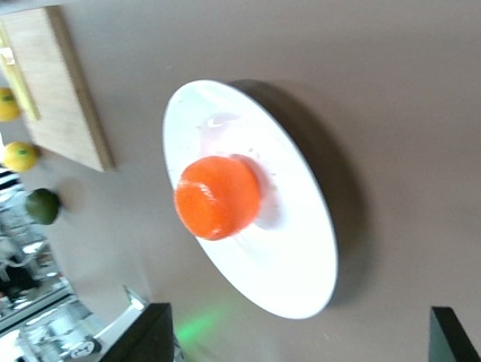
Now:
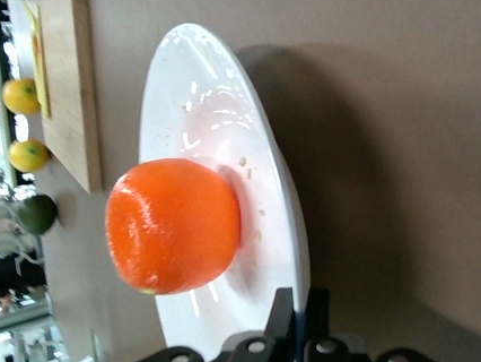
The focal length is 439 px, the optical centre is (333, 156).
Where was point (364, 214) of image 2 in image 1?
[325, 131]
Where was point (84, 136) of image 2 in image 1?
[86, 127]
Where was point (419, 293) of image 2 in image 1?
[362, 165]
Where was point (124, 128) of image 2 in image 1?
[126, 113]
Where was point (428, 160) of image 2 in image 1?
[352, 93]
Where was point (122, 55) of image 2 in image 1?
[111, 56]
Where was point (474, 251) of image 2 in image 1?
[383, 135]
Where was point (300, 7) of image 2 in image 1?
[260, 14]
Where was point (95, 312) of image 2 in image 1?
[126, 271]
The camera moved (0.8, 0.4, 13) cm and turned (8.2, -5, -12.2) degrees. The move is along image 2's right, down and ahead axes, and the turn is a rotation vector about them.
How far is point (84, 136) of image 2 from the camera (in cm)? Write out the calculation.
Same point in image 1: (86, 127)
Lens distortion: small
Without the rotation = (86, 127) rotated by (-8.2, 5, 12.2) degrees = (140, 144)
Disparity in x = 140 - 84 = 56 px
Pixels from centre = 140 - 333 = -193 px
Depth = (focal length * move right - pixels from centre * move ahead) / disparity = (439 * 0.8 - (-193) * 13) / 56 = (351.2 - (-2509)) / 56 = 2860.2 / 56 = 51.1 cm
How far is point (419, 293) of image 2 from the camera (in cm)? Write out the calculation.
Same point in image 1: (362, 165)
Lens distortion: small
Without the rotation = (362, 165) rotated by (-8.2, 5, 12.2) degrees = (392, 239)
Disparity in y = 239 - 293 = -54 px
Pixels from centre = 239 - 156 = 83 px
Depth = (focal length * move down - pixels from centre * move ahead) / disparity = (439 * 0.4 - 83 * 13) / (-54) = (175.6 - 1079) / (-54) = -903.4 / (-54) = 16.7 cm
